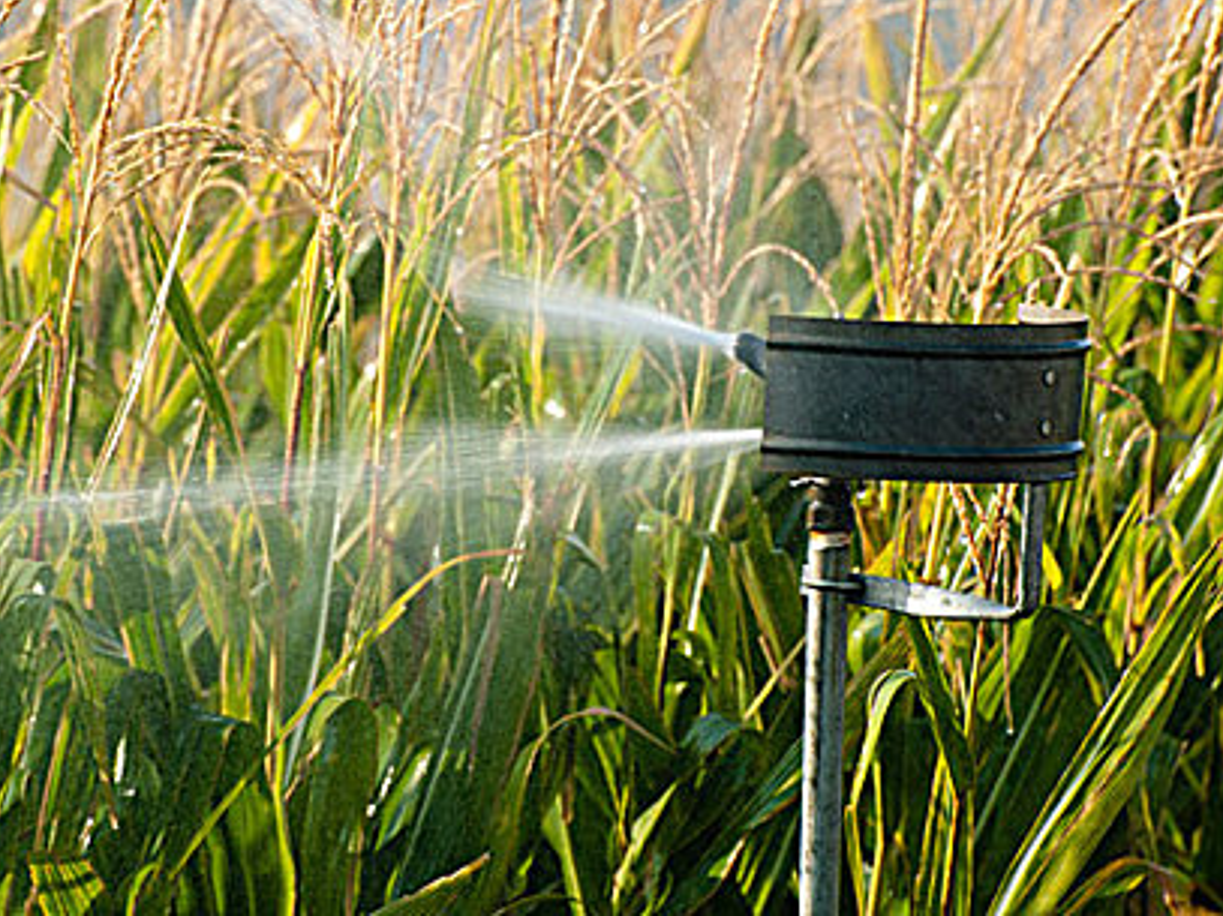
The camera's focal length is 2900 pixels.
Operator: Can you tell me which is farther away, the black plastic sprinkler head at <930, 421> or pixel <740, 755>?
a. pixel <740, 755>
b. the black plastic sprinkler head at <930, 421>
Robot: a
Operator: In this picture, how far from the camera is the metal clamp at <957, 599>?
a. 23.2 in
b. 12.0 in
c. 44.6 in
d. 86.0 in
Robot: d
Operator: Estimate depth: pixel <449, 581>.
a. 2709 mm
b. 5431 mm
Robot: a
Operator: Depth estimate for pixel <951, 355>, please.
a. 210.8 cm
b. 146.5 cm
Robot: a
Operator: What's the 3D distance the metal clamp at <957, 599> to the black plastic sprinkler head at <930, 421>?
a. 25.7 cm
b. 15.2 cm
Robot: b
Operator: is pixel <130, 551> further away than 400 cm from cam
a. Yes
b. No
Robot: b
